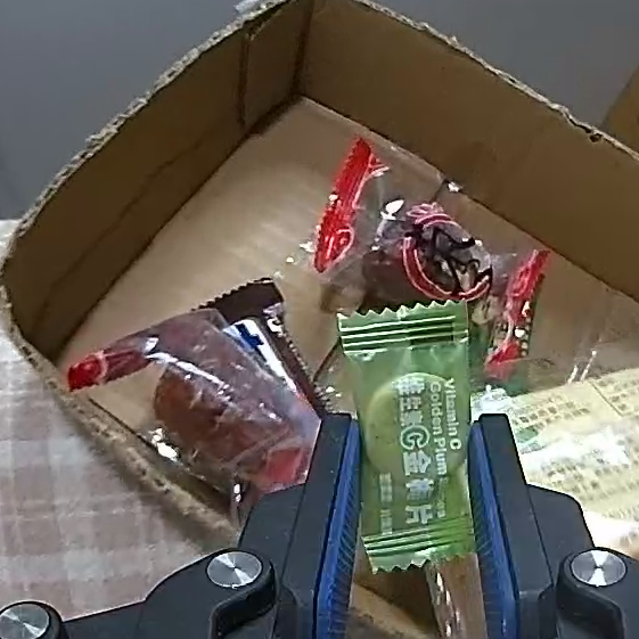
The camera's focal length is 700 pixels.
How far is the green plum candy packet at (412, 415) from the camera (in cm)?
12.6
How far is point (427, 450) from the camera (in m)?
0.12
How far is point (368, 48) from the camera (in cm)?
25.9
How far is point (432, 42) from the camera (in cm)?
24.5
